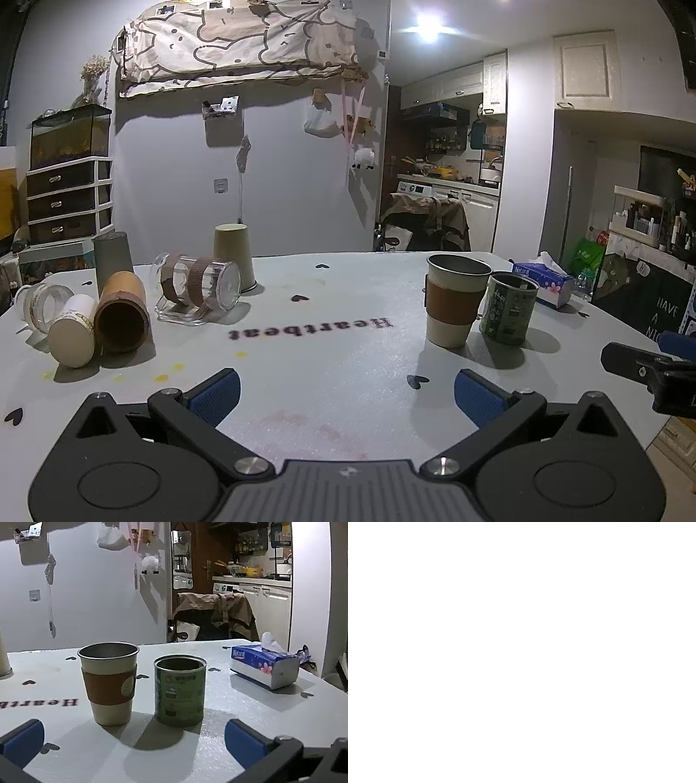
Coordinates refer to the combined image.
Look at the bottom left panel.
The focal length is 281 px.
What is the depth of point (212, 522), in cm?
321.0
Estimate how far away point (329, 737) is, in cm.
29.6
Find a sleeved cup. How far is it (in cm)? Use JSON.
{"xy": [109, 682], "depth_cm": 35.4}
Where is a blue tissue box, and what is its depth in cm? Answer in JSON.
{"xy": [266, 667], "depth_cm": 45.3}
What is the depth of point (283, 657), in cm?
45.0
